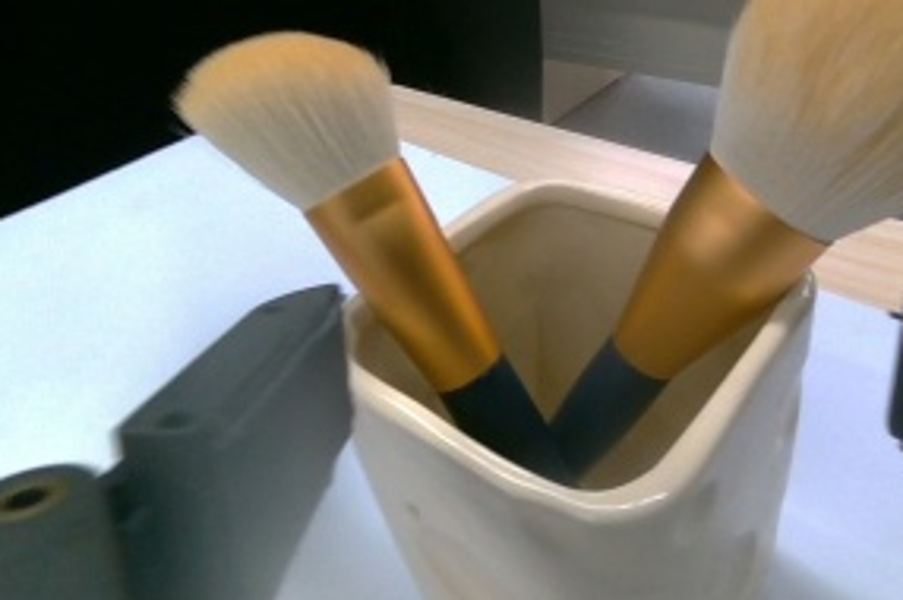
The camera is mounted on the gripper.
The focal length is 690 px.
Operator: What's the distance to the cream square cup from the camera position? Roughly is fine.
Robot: Around 11cm.
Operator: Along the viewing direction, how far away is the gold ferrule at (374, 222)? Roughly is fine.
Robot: Around 13cm.
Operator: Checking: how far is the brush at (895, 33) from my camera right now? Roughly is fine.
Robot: Around 10cm.
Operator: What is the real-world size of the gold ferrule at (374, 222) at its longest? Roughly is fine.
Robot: Around 5cm.
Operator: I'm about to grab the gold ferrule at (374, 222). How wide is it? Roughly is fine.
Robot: Around 2cm.
